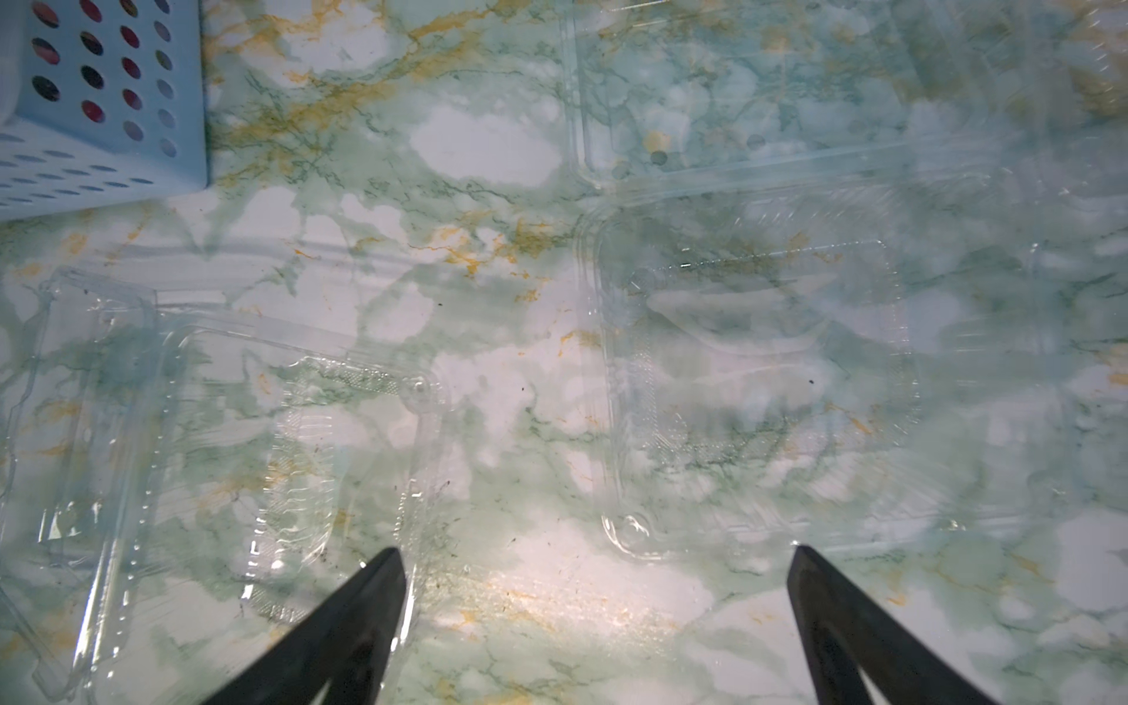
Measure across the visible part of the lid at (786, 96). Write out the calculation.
Real size: about 22.5 cm
Edge pixels: (569, 96), (1004, 96)
Size in pixels = 1004 - 569 = 435 px
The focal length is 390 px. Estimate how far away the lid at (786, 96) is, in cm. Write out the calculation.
Depth = focal length * real size / size in pixels = 390 * 22.5 / 435 = 20.2 cm
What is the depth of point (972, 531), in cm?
19.2
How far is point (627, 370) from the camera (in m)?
0.206
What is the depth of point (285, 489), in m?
0.216
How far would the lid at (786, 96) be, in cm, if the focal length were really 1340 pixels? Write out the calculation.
Depth = focal length * real size / size in pixels = 1340 * 22.5 / 435 = 69.3 cm
